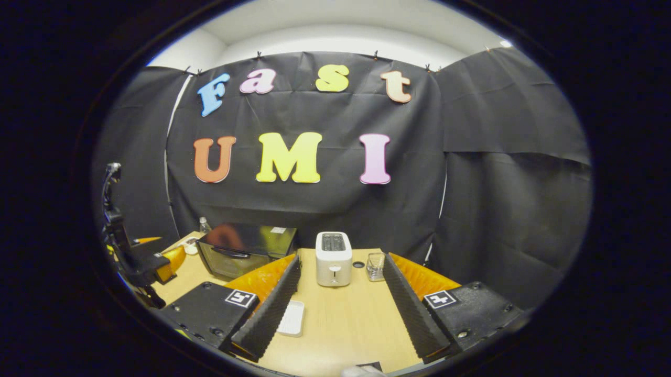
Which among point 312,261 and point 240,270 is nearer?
point 240,270

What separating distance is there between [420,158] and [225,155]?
110.5cm

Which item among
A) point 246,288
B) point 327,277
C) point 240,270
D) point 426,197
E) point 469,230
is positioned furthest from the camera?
point 426,197

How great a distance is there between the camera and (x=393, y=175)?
0.87 metres

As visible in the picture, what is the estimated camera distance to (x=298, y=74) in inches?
30.24

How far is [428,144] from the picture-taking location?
2.764 ft

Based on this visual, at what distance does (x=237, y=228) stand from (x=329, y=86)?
3.125 ft

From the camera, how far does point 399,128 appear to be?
2.655 feet

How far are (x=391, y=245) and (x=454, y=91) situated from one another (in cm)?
112.4

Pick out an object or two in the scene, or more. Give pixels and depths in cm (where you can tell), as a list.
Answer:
- small white tray [292, 318]
- oven [246, 250]: 41.7 cm

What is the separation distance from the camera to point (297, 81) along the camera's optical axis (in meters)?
0.78

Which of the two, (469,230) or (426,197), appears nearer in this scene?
(469,230)

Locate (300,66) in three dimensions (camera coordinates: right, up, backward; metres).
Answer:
(-0.228, 0.897, -0.759)

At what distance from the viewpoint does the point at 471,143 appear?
0.59 meters

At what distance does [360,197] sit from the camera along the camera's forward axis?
2.852 ft

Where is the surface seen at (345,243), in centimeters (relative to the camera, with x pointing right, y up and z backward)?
(3.4, -21.8, -60.6)

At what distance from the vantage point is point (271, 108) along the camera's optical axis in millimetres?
790

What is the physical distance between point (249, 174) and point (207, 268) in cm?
58.4
